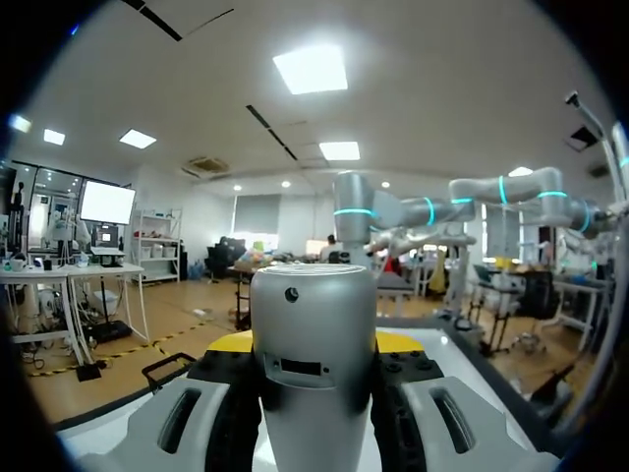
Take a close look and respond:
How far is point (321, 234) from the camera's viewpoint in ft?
17.446

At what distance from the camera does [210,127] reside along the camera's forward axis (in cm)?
236.8

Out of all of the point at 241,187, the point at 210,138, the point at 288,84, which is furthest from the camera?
the point at 241,187

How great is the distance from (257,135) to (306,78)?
57.53 inches

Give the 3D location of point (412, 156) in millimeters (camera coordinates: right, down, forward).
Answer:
(1578, -1465, 3072)

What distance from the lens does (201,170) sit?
12.941ft

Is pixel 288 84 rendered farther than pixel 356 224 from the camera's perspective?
Yes

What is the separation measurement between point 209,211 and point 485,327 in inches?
261.62

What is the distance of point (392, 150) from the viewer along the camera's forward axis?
9.836 feet

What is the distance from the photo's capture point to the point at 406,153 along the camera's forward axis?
9.893ft

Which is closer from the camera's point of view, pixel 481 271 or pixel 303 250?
pixel 481 271

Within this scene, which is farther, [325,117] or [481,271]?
[325,117]

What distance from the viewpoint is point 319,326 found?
0.067 m

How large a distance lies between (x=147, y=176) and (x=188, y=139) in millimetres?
1886

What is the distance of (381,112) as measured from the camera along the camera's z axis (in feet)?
6.782

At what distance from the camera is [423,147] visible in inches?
106.26

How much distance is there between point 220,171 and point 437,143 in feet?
14.180

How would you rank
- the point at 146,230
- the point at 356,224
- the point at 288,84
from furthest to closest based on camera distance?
the point at 146,230 > the point at 288,84 > the point at 356,224

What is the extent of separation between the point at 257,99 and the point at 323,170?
7.342 ft

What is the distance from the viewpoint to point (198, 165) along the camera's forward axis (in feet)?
12.040

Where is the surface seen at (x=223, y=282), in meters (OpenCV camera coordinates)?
(-2.390, 0.989, 4.763)

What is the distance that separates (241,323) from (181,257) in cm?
326.3

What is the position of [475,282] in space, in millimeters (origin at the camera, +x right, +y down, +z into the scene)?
(1902, 483, 1991)
